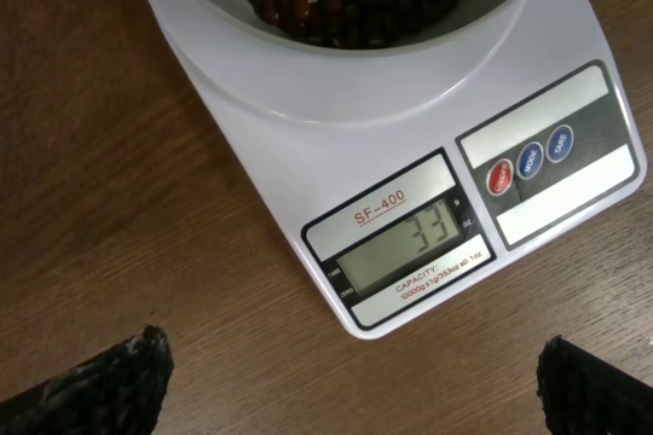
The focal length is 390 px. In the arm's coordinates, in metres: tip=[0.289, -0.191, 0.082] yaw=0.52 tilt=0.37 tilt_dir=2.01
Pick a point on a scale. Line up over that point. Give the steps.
Scale: pixel (432, 150)
Going straight down, the gripper lands at: (354, 282)
Error right in the image ≈ 0.031 m
Error up in the image ≈ 0.056 m
Image right, in the arm's axes = (cos(yaw), sin(yaw)) = (cos(0.52), sin(0.52)) = (0.868, 0.497)
Image up, in the arm's axes = (-sin(yaw), cos(yaw)) = (-0.497, 0.868)
Move = error right × image right + error up × image up = 0.031 × (0.868, 0.497) + 0.056 × (-0.497, 0.868) = (-0.001, 0.064) m
Goal = tip + move = (0.289, -0.191) + (-0.001, 0.064) = (0.288, -0.127) m
Length of the move = √((-0.001)² + 0.064²) = 0.064 m
Already lined up (within 0.02 m)? 0.064 ≥ 0.02, so no
